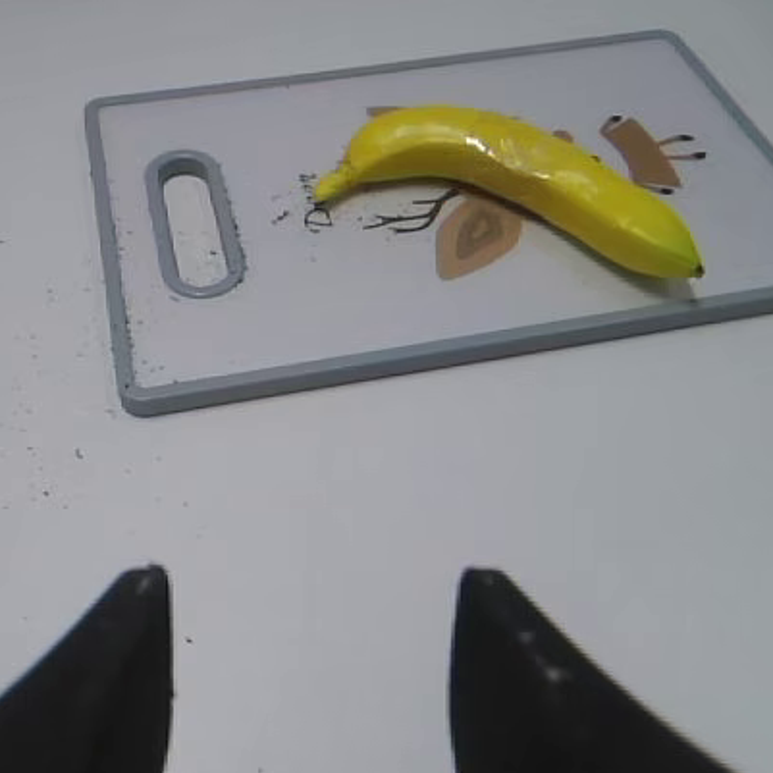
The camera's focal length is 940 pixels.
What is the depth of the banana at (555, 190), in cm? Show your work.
Real size ~ 16.1 cm
Edge pixels: (350, 145), (681, 218)
Apparent size = sqrt((681 - 350)**2 + (218 - 145)**2) = 339 px
Depth = focal length * real size / apparent size = 940 * 16.1 / 339 = 44.6 cm
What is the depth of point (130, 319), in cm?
44.5
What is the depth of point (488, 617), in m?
0.10
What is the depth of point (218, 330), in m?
0.44
